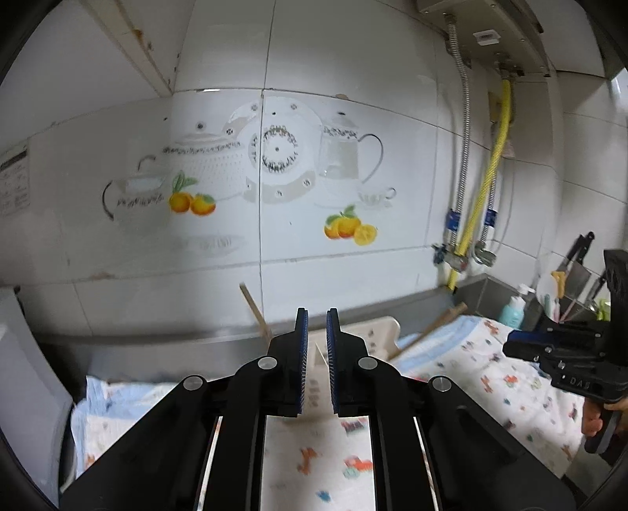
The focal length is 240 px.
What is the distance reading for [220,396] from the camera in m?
0.068

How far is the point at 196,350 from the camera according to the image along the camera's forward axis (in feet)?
1.074

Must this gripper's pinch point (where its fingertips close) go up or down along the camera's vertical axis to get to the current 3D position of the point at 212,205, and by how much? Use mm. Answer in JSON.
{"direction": "up", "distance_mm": 100}

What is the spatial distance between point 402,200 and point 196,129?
13.90 inches

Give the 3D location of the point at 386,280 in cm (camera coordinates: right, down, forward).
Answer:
(13.8, 5.0, 46.3)

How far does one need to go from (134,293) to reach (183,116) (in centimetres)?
26.3

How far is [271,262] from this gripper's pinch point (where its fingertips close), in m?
0.240

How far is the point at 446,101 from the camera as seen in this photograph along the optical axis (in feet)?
1.228

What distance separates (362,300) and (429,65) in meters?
0.499

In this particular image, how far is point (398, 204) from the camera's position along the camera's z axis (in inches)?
16.17

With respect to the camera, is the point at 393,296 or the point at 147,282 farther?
the point at 393,296

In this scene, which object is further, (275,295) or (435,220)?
(435,220)

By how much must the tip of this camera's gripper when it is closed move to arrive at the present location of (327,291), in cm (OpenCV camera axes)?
(1.9, 2.9, 28.7)

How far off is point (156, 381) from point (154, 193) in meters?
0.317

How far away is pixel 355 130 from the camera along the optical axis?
0.335 meters

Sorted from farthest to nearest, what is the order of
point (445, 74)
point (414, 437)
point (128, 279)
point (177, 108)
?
1. point (445, 74)
2. point (128, 279)
3. point (177, 108)
4. point (414, 437)

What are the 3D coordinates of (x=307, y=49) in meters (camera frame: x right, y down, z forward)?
(-0.013, -0.300, 0.260)

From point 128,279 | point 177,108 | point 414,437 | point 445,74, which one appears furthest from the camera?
point 445,74

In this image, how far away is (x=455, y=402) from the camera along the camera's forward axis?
55 millimetres

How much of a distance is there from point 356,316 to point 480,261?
0.362 meters

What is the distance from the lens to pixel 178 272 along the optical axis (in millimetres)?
310

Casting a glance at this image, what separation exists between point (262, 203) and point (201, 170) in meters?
0.097

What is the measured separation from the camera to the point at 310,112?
30.1 cm

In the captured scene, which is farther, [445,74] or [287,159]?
[445,74]

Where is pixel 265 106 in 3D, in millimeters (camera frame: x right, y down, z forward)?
(-69, -198, 276)

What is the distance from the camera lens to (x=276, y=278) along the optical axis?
37.2cm

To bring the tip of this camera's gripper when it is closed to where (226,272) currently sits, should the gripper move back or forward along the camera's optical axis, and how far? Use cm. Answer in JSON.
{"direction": "forward", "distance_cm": 20.7}
